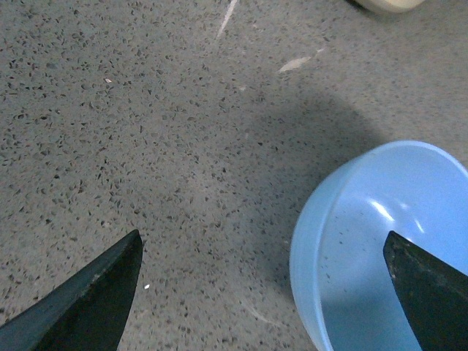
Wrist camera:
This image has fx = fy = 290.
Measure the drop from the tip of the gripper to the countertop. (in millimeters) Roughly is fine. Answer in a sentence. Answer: The tool tip's height over the countertop is 65mm.
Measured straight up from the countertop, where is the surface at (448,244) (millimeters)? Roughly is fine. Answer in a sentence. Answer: Relative to the countertop, the height of the surface at (448,244) is 33mm.
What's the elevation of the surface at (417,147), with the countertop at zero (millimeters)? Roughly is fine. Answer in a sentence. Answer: The surface at (417,147) is 59mm above the countertop.
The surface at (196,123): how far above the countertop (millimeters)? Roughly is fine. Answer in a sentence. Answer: Relative to the countertop, the height of the surface at (196,123) is 0mm.
